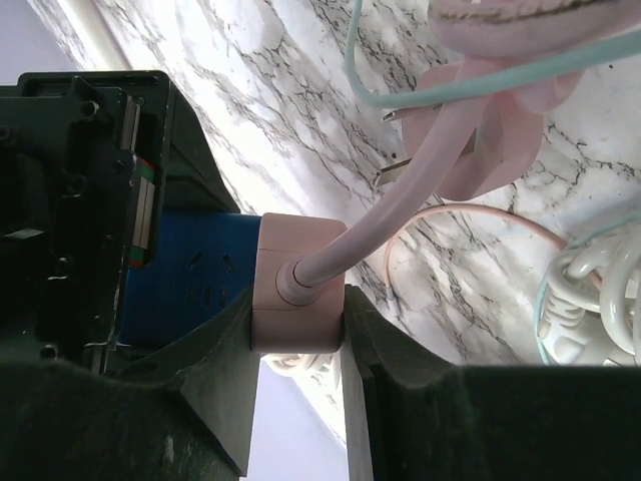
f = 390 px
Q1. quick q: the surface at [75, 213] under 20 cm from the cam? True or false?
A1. True.

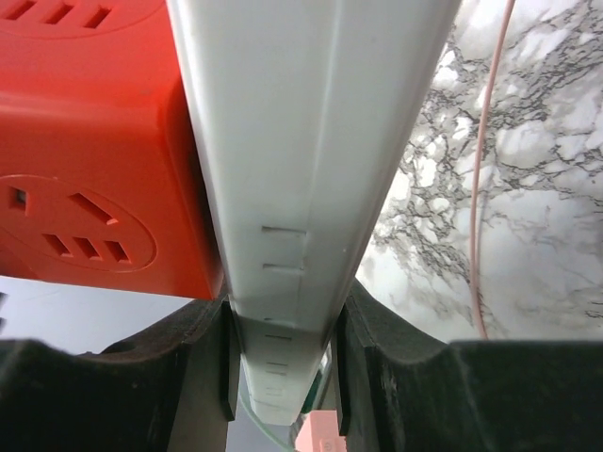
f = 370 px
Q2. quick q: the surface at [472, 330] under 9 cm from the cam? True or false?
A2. False.

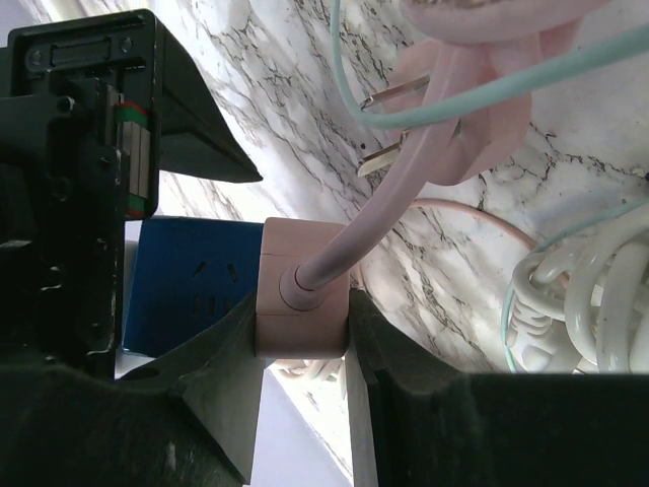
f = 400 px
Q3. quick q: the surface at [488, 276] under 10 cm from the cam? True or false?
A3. False.

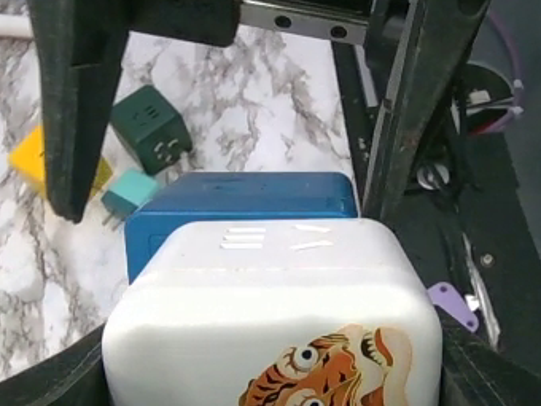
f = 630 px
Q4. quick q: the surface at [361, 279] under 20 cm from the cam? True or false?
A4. True.

